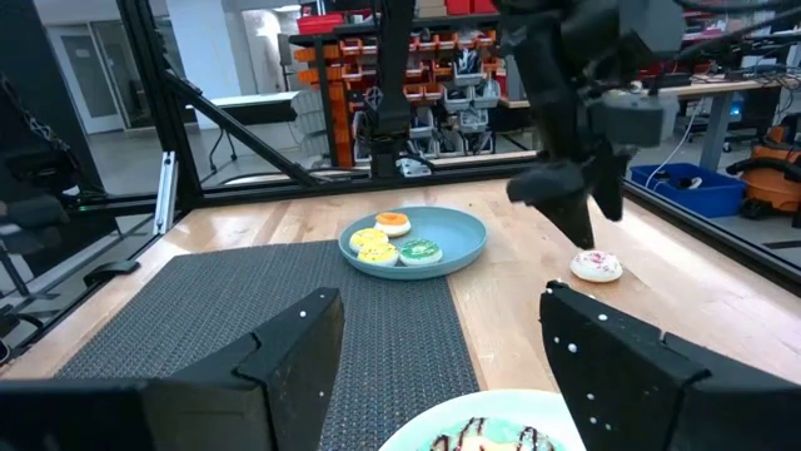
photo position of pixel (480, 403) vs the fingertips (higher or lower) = lower
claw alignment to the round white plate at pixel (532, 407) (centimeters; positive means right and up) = 6.8, -13.4
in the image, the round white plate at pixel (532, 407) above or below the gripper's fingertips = below
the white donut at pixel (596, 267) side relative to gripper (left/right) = right
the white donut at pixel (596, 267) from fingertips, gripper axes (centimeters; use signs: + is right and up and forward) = 18.1, -12.3, 27.1
